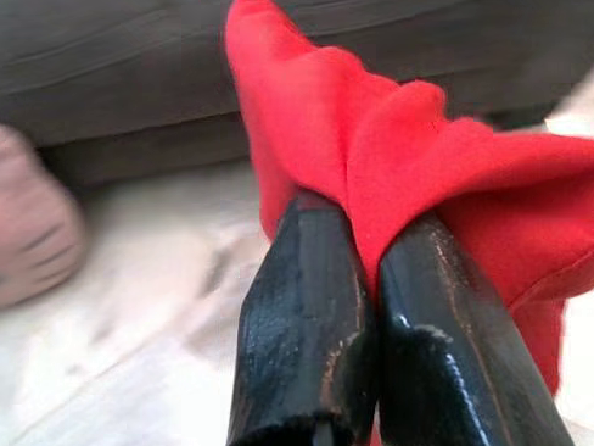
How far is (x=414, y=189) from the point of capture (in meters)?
0.07

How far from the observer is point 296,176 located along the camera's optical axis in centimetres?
8.1

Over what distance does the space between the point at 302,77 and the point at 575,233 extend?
2.29 inches

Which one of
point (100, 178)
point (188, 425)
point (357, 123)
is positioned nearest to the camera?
point (357, 123)

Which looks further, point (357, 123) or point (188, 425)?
point (188, 425)

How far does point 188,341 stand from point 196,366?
44 millimetres

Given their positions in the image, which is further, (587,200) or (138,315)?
(138,315)

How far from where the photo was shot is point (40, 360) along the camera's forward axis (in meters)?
0.80

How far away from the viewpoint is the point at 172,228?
2.962ft

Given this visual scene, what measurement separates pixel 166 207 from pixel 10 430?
1.404ft

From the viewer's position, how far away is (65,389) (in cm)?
76.7

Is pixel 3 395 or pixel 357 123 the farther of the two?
pixel 3 395

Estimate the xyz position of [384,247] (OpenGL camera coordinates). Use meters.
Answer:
(0.011, -0.003, -0.063)

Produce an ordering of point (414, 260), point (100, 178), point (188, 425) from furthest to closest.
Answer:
point (100, 178) → point (188, 425) → point (414, 260)

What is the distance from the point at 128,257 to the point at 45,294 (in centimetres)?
15.4

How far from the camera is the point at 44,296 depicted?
0.86m

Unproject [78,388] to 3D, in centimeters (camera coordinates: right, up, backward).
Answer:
(-33.7, -25.4, -76.5)

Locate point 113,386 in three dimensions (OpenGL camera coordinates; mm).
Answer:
(-280, -250, -758)

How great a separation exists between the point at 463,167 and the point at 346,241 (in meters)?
0.02

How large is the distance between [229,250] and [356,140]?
0.80 meters

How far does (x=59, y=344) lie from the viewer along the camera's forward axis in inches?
32.01

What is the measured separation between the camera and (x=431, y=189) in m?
0.07

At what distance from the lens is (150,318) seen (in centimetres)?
81.5
